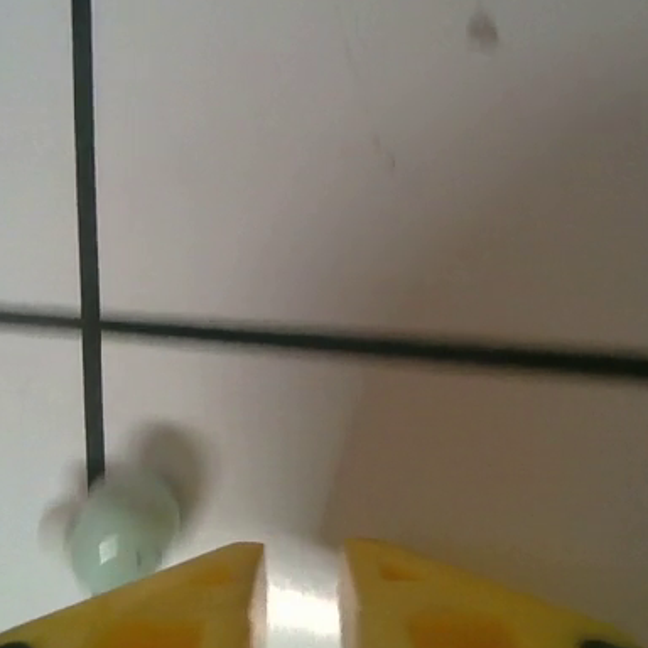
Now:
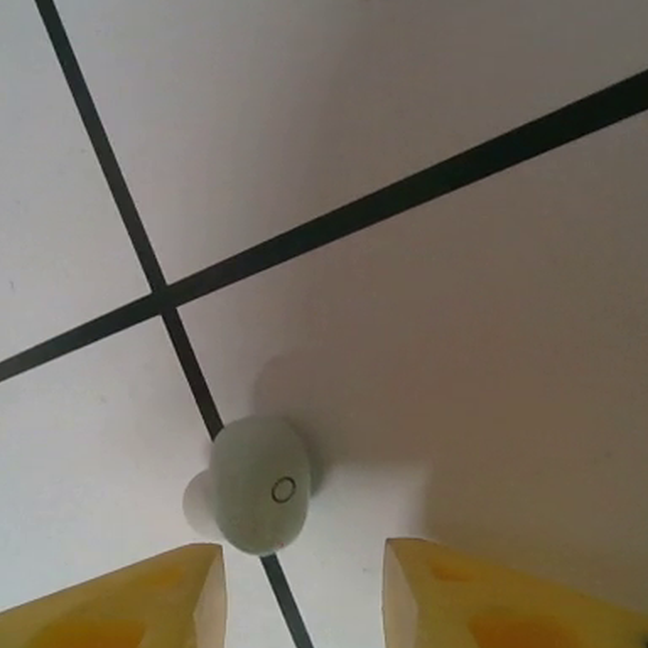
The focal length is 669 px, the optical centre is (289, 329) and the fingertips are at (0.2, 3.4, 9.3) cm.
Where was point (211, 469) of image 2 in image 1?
[82, 509]
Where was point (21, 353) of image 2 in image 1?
out of view
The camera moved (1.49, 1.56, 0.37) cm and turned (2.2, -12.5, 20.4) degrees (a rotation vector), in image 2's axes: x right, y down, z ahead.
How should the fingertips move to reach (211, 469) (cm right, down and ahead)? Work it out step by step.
In image 1: (82, 509)
Lens distortion: small
With the camera's turn undone = (82, 509) rotated by (-2.2, 12.5, -20.4) degrees = (307, 565)
Parallax in x = 307 − 211 = 96 px
Pixels from centre = 307 − 289 = 18 px
Depth = (focal length × move right − pixels from centre × move ahead) ÷ parallax = (669 × 1.49 − 18 × 0.37) ÷ 96 = (996.81 − 6.66) ÷ 96 = 990.15 ÷ 96 = 10.3 cm
Right of the camera = (x − centre x) × depth ÷ focal length = (211 − 289) × 10.3 ÷ 669 = -1.2 cm
Down from the camera = (y − centre y) × depth ÷ focal length = (469 − 329) × 10.3 ÷ 669 = 2.2 cm
Offset = (right, down, depth) − fingertips = (-1.2, 2.2, 10.3) − (0.2, 3.4, 9.3) = (-1.4, -1.2, 1.0) cm
Is that point where the fingertips would close? maybe
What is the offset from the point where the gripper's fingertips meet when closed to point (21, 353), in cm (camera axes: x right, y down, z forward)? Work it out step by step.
In image 1: out of view, so can't triangulate
Estimated depth ≈ 13.8 cm
Right of the camera = (x − centre x) × depth ÷ focal length = (21 − 289) × 13.8 ÷ 669 = -5.5 cm
Down from the camera = (y − centre y) × depth ÷ focal length = (353 − 329) × 13.8 ÷ 669 = 0.5 cm
Offset = (right, down, depth) − fingertips = (-5.5, 0.5, 13.8) − (0.2, 3.4, 9.3) = (-5.7, -2.9, 4.5) cm
Is that point where the fingertips would close? no
